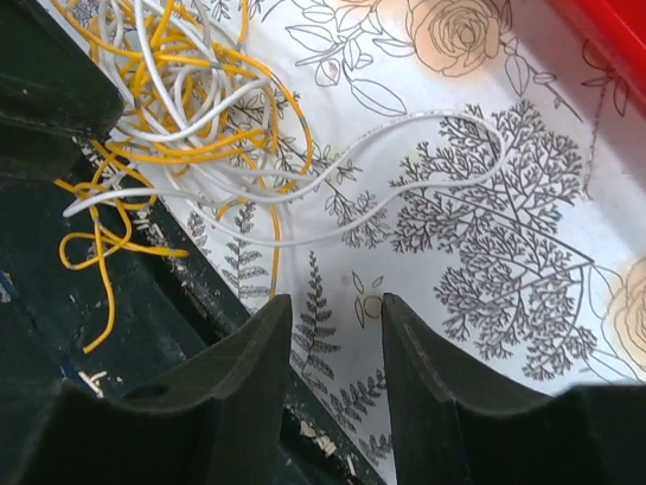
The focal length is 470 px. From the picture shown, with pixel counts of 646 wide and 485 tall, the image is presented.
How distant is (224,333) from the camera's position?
0.614 ft

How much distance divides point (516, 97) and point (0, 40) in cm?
12.6

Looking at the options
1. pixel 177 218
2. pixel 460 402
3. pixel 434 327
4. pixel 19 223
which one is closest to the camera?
pixel 460 402

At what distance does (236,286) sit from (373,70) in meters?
0.089

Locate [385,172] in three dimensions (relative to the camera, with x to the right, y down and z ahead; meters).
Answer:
(0.020, -0.023, 0.150)

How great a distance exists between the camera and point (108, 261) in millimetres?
196

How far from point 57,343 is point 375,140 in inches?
6.43

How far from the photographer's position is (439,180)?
0.144 m

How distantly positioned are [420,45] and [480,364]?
0.328 feet

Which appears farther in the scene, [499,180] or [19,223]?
[19,223]

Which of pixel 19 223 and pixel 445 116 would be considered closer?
pixel 445 116

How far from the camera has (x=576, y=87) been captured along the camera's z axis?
0.129m

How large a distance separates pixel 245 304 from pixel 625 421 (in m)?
0.148

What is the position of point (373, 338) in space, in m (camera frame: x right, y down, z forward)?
(0.017, 0.032, 0.156)

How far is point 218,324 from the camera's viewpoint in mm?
188

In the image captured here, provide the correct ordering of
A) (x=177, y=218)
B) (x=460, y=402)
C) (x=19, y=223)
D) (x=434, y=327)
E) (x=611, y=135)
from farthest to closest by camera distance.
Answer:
1. (x=19, y=223)
2. (x=177, y=218)
3. (x=434, y=327)
4. (x=611, y=135)
5. (x=460, y=402)

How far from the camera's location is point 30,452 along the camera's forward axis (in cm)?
3.2

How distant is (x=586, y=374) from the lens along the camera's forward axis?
135mm

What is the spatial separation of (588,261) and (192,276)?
14.2 cm

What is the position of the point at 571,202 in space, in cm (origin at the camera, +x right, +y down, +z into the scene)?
(7.3, -1.2, 13.2)

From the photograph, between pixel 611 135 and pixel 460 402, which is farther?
pixel 611 135

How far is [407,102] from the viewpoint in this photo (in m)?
0.145

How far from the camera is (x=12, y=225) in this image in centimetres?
21.0
